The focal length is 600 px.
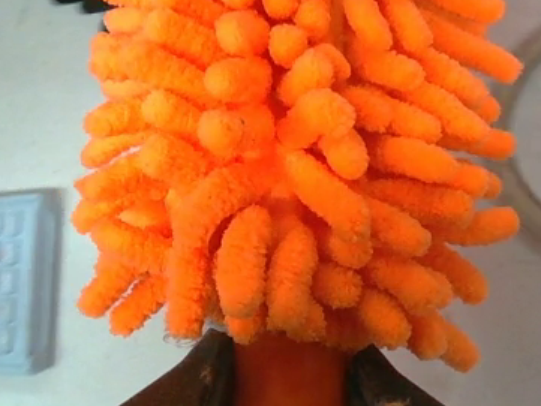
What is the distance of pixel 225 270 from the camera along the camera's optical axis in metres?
0.10

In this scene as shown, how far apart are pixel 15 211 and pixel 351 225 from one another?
216 mm

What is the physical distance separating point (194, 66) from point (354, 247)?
4.5 cm

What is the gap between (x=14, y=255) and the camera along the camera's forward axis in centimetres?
26.8

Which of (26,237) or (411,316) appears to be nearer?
(411,316)

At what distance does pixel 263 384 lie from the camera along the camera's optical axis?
110 mm

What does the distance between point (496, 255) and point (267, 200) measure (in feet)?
0.44

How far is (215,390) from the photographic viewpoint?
9.8cm

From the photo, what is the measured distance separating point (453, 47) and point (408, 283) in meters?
0.06

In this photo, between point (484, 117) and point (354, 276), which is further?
point (484, 117)

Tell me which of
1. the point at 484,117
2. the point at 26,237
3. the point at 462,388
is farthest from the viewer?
the point at 26,237

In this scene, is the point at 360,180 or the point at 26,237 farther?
the point at 26,237

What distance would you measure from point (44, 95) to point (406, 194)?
0.784 ft

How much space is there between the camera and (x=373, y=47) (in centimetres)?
11.8

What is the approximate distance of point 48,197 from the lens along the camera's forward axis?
280 mm

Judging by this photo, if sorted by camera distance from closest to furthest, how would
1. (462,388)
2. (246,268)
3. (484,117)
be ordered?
1. (246,268)
2. (484,117)
3. (462,388)

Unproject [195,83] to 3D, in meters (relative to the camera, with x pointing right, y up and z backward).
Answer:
(-0.013, 0.021, -0.111)

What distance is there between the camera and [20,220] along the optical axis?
0.893 feet

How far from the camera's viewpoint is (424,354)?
113 millimetres

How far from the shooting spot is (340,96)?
0.349 feet

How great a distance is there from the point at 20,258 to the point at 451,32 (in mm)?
212

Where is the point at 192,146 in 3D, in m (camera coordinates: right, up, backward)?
(-0.014, 0.010, -0.110)

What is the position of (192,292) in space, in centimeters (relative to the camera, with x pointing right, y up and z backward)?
(-1.3, -1.5, -10.2)
